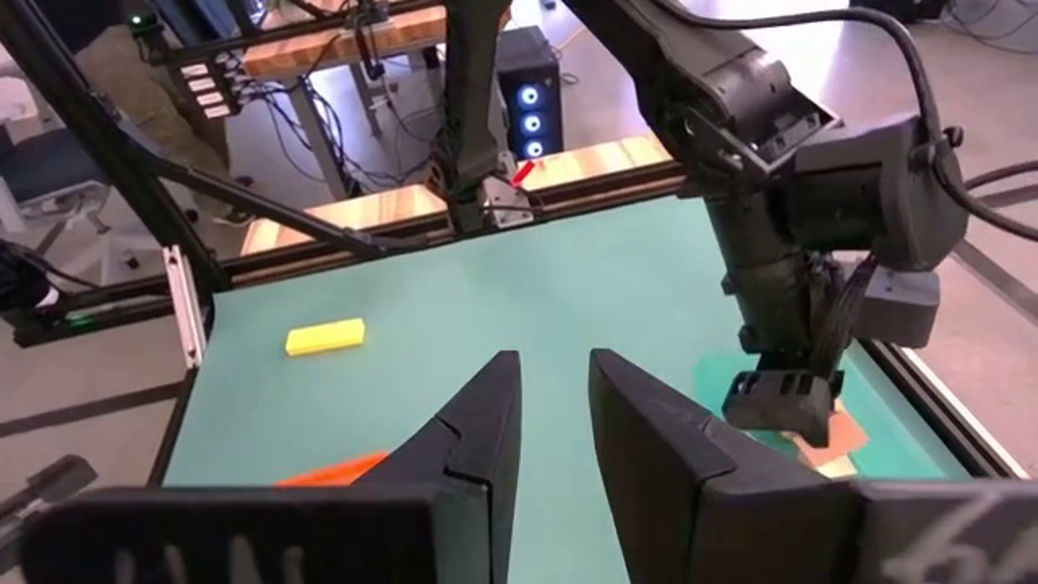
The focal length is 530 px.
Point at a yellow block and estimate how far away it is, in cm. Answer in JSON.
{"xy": [336, 334], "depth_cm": 63.6}
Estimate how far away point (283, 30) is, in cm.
167.3
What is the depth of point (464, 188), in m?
0.69
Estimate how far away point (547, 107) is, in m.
2.29
